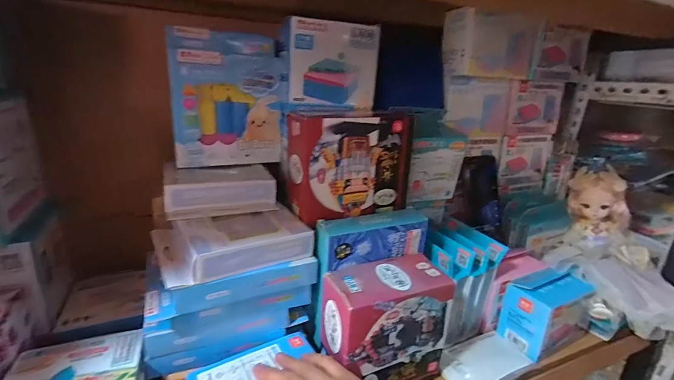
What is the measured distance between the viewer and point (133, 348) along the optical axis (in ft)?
1.238

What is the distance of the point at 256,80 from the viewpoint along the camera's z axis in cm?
49.2

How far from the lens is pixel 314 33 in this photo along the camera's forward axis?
44.3 centimetres

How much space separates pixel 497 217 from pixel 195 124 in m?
0.515

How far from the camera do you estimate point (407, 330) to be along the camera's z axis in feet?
1.300

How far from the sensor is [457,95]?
55.4 centimetres

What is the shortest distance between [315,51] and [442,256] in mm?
325

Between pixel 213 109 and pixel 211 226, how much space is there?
175 millimetres

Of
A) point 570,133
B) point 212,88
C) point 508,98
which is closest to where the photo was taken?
point 212,88

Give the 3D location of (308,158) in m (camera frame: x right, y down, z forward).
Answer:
(-0.033, -0.037, 0.405)

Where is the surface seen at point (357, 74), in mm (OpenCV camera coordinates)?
(29, -159, 475)

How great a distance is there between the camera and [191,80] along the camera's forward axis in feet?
1.489

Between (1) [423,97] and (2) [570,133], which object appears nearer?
(1) [423,97]

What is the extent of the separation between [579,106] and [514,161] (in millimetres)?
195

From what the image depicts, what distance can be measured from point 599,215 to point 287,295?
54.4 centimetres

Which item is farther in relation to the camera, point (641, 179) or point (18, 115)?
point (641, 179)

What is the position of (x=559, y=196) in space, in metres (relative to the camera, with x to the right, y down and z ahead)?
(0.426, 0.013, 0.657)

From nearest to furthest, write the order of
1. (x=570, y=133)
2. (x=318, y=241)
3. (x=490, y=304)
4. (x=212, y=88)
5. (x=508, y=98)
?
(x=318, y=241), (x=212, y=88), (x=490, y=304), (x=508, y=98), (x=570, y=133)

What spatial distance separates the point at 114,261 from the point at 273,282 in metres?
0.281

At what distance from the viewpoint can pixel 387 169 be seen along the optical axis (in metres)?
0.454

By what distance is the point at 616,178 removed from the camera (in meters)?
0.568

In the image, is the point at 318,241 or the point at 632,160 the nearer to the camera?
the point at 318,241

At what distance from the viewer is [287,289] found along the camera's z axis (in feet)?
1.367
